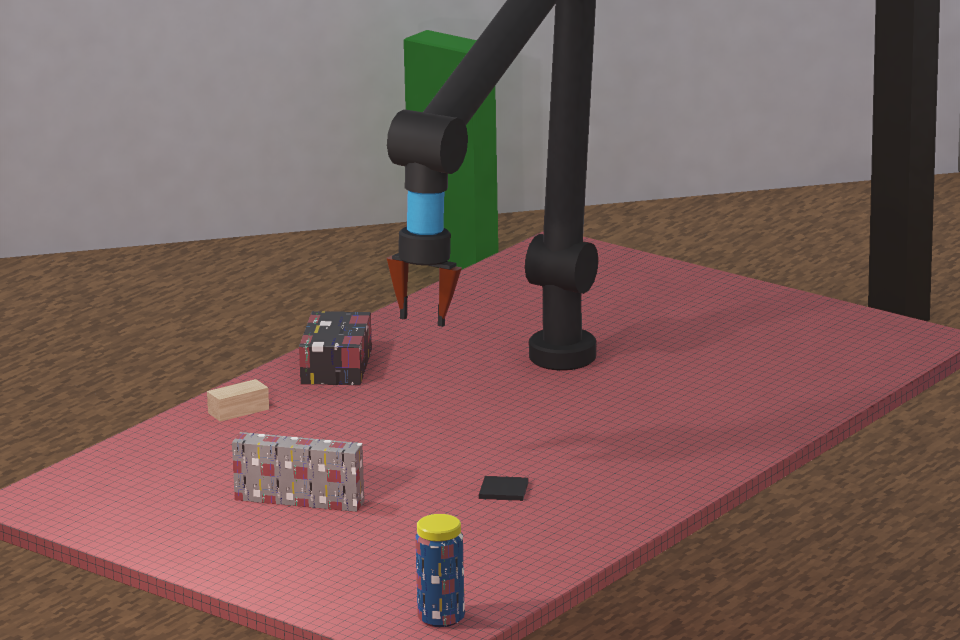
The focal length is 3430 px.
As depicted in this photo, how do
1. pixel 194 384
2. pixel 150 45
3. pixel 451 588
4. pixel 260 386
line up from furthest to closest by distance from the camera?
pixel 150 45
pixel 194 384
pixel 260 386
pixel 451 588

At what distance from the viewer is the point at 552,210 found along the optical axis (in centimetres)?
540.6

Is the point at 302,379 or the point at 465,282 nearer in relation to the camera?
the point at 302,379

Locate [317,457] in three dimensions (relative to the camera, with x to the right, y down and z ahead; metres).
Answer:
(-0.236, 0.199, 4.968)

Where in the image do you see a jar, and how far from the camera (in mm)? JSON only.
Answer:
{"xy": [440, 570], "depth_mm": 4599}

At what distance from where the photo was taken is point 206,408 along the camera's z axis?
535.1 centimetres

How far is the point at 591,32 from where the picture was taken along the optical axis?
5.339 metres

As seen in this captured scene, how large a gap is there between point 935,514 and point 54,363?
1.918 meters

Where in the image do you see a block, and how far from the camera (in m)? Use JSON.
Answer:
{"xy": [238, 400], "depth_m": 5.308}

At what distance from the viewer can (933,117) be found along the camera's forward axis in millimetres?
7094

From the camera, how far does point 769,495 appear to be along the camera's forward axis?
6.473 meters

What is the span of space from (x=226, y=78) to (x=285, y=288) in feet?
1.710

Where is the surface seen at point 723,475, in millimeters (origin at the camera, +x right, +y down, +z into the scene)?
(361, 231, 5080)

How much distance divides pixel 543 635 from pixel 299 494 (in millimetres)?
1066

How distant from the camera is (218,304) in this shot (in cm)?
744.4

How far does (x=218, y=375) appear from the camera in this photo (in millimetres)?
7071

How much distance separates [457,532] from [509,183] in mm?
3384

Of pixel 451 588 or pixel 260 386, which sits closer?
pixel 451 588

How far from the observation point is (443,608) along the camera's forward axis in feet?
15.159
